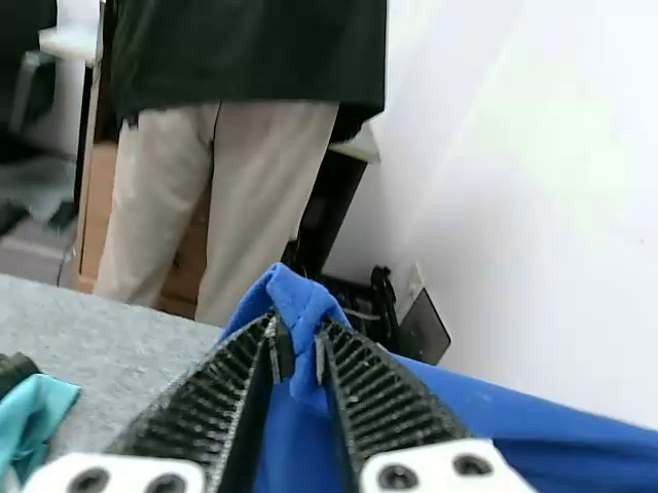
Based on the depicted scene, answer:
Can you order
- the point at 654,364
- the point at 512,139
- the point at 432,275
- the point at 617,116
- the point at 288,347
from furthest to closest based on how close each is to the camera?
1. the point at 432,275
2. the point at 512,139
3. the point at 617,116
4. the point at 654,364
5. the point at 288,347

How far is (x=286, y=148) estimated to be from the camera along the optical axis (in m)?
0.783

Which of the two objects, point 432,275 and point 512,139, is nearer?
point 512,139

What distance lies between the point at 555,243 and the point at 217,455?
0.943 m

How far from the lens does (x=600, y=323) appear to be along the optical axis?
0.764 m

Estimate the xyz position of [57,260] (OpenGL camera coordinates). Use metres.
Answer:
(-0.741, -0.055, -1.340)

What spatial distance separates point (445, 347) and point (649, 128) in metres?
0.654

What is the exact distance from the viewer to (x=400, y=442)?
8.3cm

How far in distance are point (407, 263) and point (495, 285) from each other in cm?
49.1

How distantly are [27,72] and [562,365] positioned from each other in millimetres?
1481

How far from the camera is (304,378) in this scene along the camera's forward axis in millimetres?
124

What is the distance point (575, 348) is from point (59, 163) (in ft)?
5.870

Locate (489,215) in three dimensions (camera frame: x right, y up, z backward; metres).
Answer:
(0.416, 0.063, -1.127)

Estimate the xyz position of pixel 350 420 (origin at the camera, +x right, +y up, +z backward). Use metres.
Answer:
(0.006, -0.034, -0.089)

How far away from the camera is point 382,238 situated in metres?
1.602

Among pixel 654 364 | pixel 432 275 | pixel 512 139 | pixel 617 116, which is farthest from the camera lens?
pixel 432 275

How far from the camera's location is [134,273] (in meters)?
0.918

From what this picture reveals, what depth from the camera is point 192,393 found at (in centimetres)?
9.3

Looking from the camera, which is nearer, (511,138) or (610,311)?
(610,311)

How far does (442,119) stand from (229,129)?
33.17 inches

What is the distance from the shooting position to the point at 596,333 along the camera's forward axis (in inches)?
30.33

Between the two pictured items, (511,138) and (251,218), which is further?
(511,138)

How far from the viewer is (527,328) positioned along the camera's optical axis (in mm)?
924
